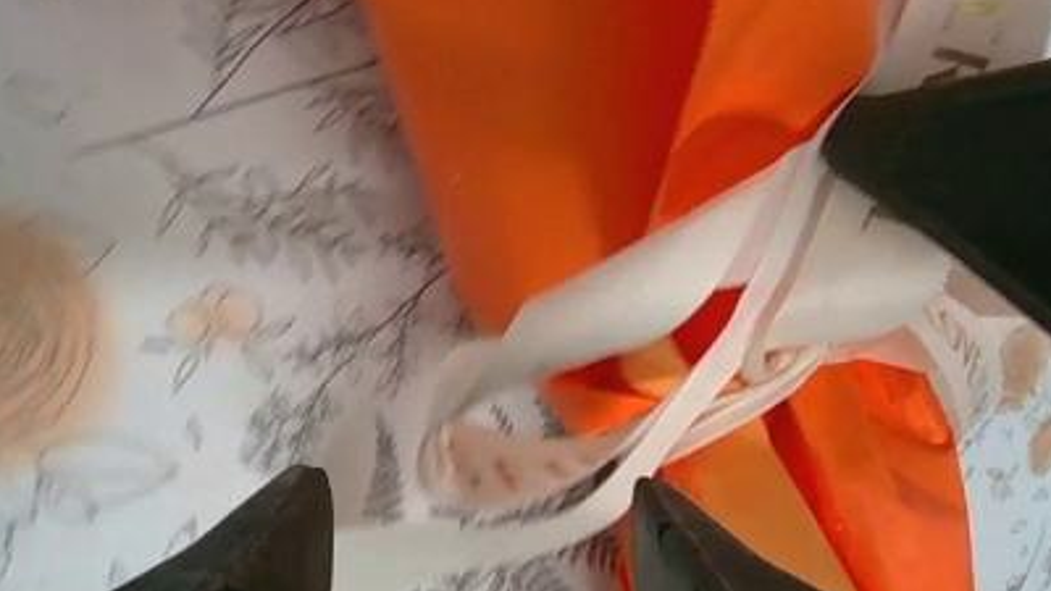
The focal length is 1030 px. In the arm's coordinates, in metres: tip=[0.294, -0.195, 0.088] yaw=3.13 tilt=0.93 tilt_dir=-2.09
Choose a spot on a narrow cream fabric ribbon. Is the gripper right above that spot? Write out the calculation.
Narrow cream fabric ribbon: pixel (839, 284)
Where the gripper would land: (277, 425)
Error right in the image ≈ 0.072 m
Error up in the image ≈ 0.030 m
Image right, in the arm's axes = (cos(yaw), sin(yaw)) = (cos(3.13), sin(3.13)) = (-1.000, 0.012)
Image up, in the arm's axes = (-sin(yaw), cos(yaw)) = (-0.012, -1.000)
Move = error right × image right + error up × image up = 0.072 × (-1.000, 0.012) + 0.030 × (-0.012, -1.000) = (-0.072, -0.029) m
New position = tip + move = (0.294, -0.195) + (-0.072, -0.029) = (0.222, -0.224) m
Length of the move = √((-0.072)² + (-0.029)²) = 0.078 m
Lined up (within 0.02 m)? 0.078 ≥ 0.02, so no
